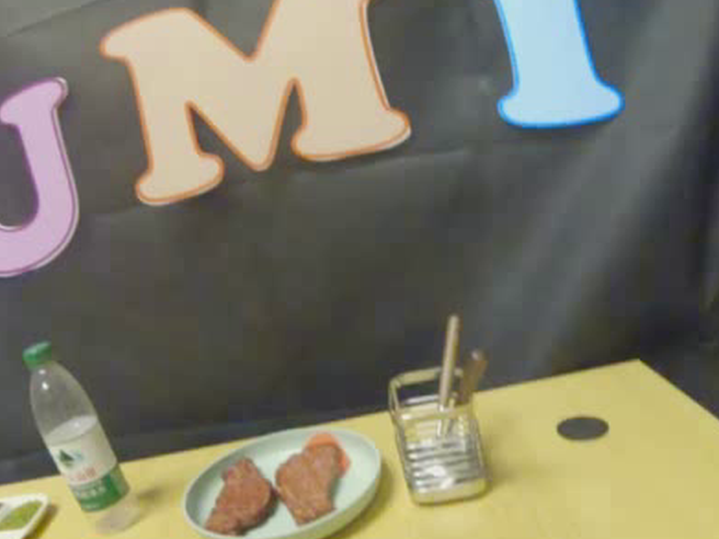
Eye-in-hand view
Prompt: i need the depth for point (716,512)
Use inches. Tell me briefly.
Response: Maybe 16.0 inches.

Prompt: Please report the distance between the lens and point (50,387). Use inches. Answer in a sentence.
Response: I'd say 22.5 inches.

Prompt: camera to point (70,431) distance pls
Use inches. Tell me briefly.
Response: About 22.5 inches.

